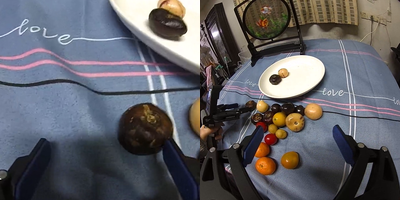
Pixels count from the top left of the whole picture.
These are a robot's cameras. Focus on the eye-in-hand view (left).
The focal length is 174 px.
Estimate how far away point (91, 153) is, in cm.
12.2
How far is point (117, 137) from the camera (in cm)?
13.1
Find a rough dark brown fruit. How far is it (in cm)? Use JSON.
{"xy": [144, 129], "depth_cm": 11.7}
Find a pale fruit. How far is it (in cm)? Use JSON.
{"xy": [171, 6], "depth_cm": 20.0}
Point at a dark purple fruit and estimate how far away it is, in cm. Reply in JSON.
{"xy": [168, 23], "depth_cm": 17.9}
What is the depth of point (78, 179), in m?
0.11
